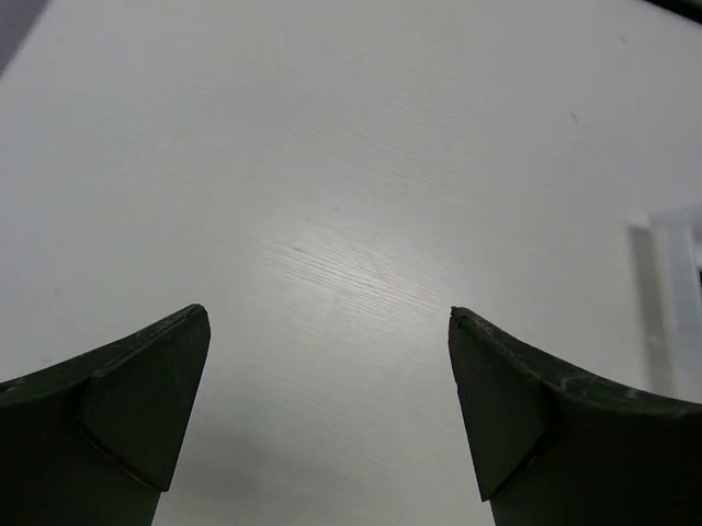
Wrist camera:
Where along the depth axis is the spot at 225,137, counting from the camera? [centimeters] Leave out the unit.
38.7
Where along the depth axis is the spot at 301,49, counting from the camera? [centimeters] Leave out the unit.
41.3
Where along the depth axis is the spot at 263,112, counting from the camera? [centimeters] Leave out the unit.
39.6
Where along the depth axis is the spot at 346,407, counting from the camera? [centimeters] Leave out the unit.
35.3
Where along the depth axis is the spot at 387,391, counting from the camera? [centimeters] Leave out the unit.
35.9
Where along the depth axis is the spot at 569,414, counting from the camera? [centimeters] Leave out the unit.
6.9
